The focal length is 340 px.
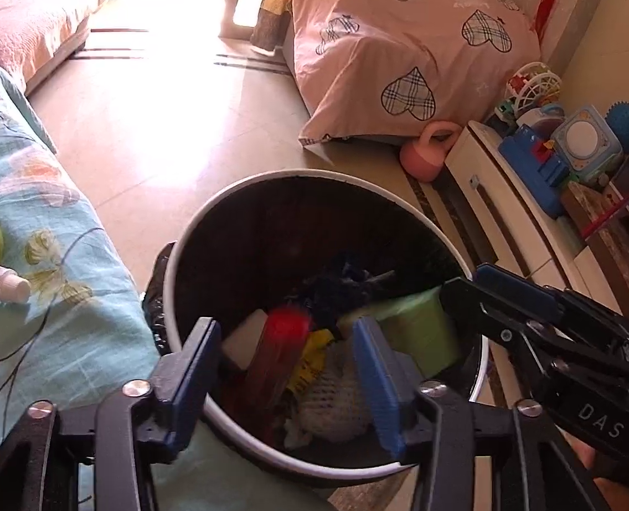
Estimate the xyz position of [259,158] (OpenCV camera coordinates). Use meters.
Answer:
(-0.178, -0.316, 1.075)

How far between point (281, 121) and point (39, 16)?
1101mm

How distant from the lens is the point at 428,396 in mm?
76

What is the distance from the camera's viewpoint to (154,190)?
2.857 feet

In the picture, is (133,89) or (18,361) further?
(133,89)

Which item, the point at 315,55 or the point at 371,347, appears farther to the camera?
the point at 315,55

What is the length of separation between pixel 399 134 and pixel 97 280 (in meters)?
1.131

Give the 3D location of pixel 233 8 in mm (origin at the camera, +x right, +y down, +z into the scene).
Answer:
(-443, -1443, 1570)

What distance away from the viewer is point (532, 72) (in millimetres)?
849

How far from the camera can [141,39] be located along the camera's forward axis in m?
1.476

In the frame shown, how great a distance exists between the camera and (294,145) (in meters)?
1.168

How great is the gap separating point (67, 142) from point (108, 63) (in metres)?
0.683

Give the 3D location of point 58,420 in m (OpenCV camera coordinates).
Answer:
(-0.060, 0.041, 0.058)

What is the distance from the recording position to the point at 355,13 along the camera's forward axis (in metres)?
0.968

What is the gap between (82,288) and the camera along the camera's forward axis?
0.153 m

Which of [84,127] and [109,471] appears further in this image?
[84,127]

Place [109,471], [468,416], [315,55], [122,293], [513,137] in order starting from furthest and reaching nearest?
1. [315,55]
2. [513,137]
3. [122,293]
4. [468,416]
5. [109,471]

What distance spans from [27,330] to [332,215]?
22.3 centimetres

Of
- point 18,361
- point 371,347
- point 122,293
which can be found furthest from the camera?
point 122,293

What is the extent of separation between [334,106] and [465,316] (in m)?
0.954

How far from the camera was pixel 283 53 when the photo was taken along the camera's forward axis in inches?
63.30

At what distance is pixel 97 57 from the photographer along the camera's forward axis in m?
1.242

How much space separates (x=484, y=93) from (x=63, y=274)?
1.245 m
